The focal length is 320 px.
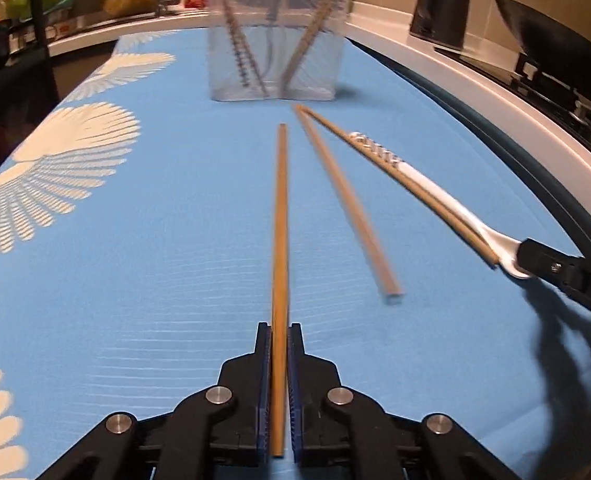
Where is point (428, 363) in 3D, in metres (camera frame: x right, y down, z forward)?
(0.059, 0.054, 0.126)

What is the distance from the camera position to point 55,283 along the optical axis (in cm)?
13.5

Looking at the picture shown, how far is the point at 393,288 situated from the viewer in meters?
0.15

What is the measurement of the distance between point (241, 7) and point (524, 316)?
348mm

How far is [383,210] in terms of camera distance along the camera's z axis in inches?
7.91

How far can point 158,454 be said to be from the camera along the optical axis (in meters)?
0.06

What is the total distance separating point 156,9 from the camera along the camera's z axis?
0.94 metres

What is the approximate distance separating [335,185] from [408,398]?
0.14 metres

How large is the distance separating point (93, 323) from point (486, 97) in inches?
17.86

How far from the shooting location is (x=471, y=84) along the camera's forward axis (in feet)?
1.14

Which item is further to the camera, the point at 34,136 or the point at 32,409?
the point at 34,136

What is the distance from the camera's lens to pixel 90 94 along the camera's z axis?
33.8 centimetres

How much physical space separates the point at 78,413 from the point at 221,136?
0.23 metres

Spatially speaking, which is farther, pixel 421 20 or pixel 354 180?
pixel 421 20

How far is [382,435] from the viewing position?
63 millimetres

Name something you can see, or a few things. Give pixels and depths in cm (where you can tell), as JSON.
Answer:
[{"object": "loose chopstick", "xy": [348, 205], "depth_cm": 20.0}, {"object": "blue-clothed worktop", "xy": [186, 246], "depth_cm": 16.3}, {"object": "clear holder", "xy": [280, 32]}]

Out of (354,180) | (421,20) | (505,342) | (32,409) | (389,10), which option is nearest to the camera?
(32,409)

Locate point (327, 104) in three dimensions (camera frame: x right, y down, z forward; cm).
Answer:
(3.7, -15.0, 33.2)
